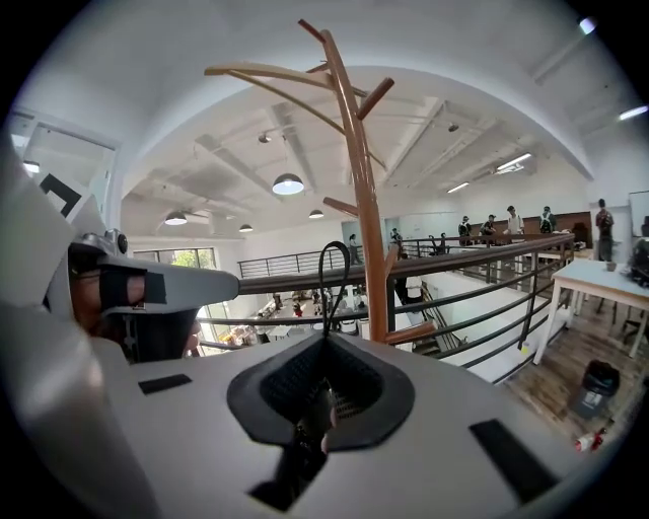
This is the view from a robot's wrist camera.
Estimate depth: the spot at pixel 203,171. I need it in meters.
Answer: 3.647 m
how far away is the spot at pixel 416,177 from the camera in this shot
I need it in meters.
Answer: 6.100 m
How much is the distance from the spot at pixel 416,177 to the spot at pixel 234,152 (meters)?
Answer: 7.354 m
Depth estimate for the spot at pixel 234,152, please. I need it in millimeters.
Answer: 3526 mm
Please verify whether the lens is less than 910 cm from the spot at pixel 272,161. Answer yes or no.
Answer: yes
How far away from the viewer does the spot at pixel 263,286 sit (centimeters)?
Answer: 73.1 cm
